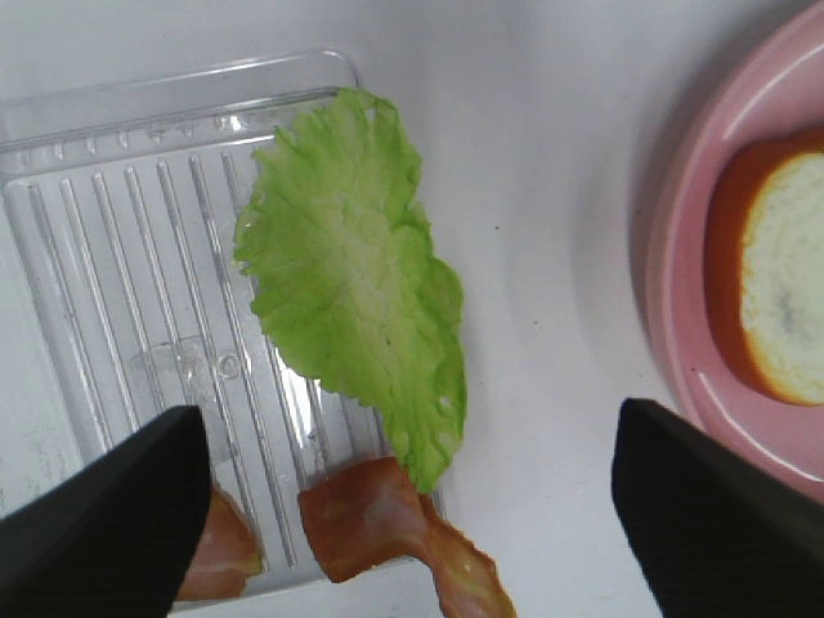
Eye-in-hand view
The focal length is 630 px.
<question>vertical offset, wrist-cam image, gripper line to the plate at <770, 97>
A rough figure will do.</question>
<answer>0.05 metres up</answer>
